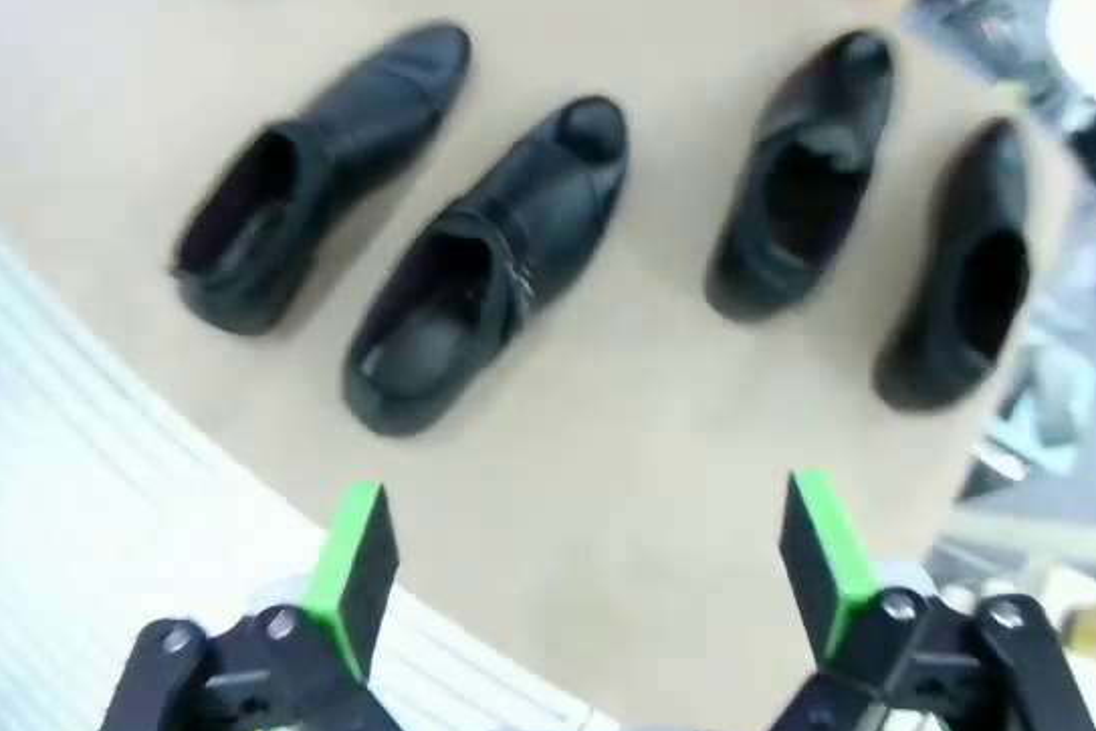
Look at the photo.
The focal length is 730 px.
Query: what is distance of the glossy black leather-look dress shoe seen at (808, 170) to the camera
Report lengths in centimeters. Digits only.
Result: 45.2
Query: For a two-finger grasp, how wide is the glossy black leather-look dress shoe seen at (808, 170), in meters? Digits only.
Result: 0.077
